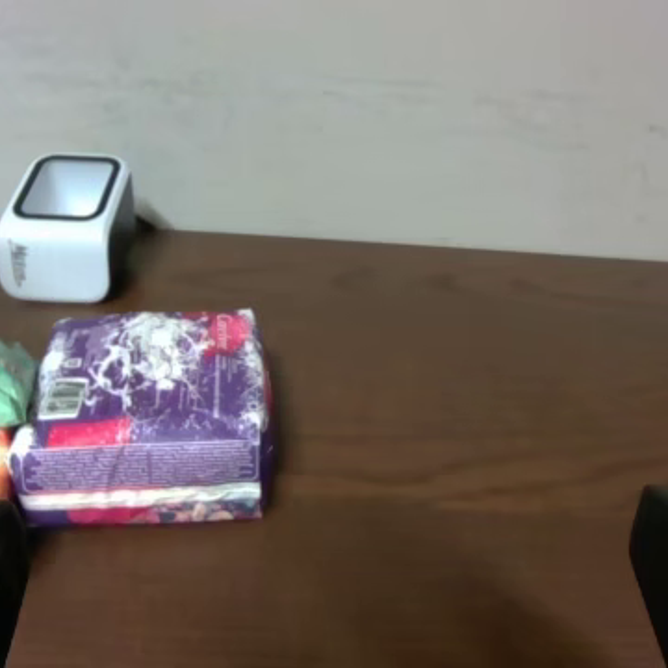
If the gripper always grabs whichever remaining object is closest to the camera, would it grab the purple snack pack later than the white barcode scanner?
no
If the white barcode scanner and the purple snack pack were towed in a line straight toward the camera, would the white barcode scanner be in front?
no
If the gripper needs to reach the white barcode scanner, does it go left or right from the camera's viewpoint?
left
